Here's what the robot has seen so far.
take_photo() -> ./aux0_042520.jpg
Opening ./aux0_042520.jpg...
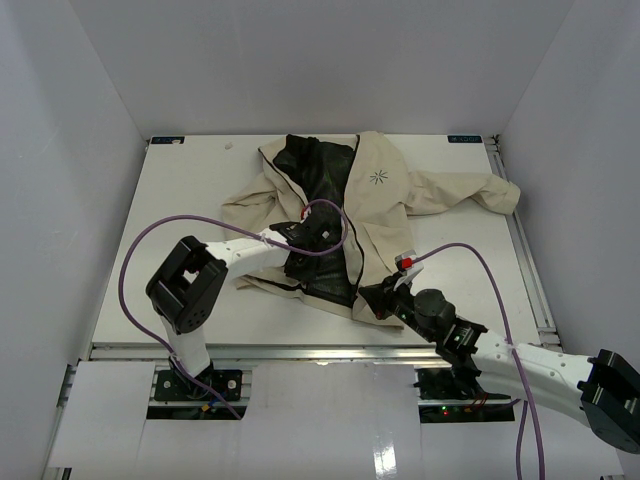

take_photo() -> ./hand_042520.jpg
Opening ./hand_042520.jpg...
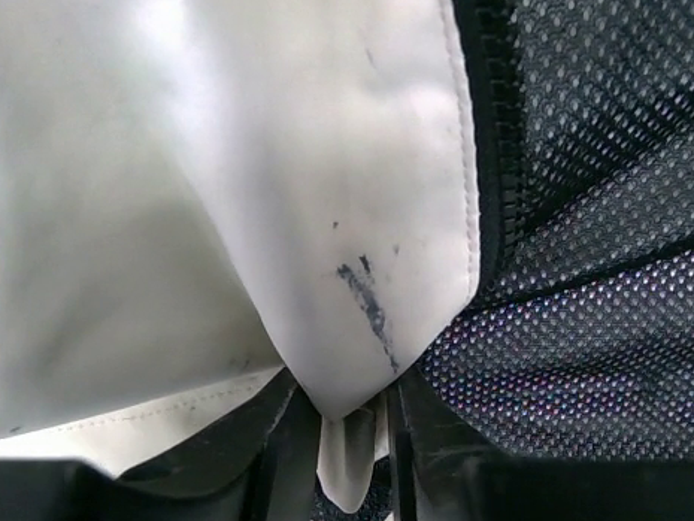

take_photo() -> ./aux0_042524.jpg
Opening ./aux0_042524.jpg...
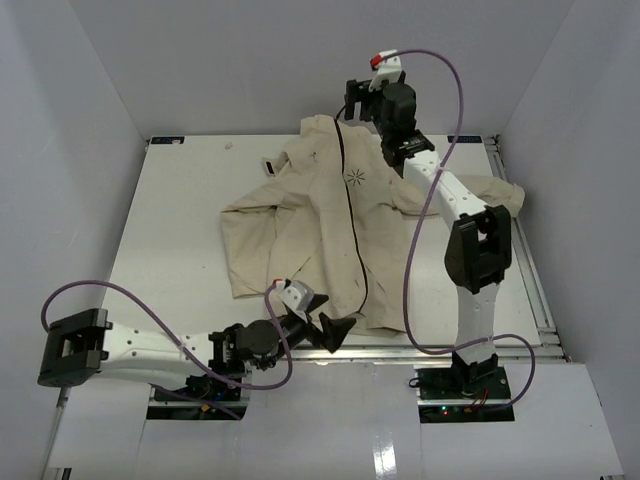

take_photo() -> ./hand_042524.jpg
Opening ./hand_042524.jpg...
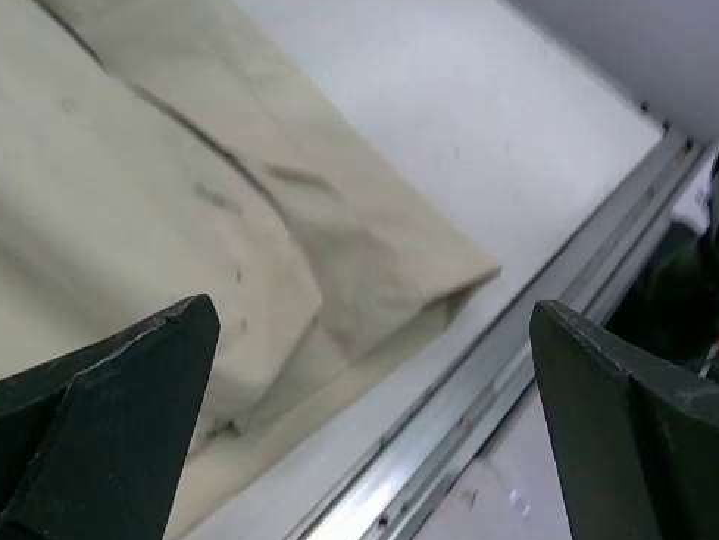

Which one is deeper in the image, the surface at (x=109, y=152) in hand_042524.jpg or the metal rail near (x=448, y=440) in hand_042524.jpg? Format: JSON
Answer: {"answer": "metal rail near (x=448, y=440) in hand_042524.jpg"}
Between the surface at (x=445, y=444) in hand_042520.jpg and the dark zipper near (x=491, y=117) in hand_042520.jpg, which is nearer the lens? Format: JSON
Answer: {"answer": "surface at (x=445, y=444) in hand_042520.jpg"}
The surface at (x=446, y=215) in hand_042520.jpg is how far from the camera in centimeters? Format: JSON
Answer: {"answer_cm": 12}
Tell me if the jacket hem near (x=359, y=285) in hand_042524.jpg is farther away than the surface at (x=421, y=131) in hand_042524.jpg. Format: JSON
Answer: {"answer": false}
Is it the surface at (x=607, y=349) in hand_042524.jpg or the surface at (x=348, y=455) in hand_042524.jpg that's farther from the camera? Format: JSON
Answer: {"answer": "surface at (x=348, y=455) in hand_042524.jpg"}
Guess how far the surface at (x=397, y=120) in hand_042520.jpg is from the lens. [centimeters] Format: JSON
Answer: {"answer_cm": 12}
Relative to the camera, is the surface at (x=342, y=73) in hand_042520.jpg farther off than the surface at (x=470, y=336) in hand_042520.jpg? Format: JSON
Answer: {"answer": false}
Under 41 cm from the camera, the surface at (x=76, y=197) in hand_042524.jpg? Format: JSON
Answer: {"answer": true}
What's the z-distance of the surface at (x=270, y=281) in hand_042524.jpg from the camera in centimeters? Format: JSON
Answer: {"answer_cm": 29}
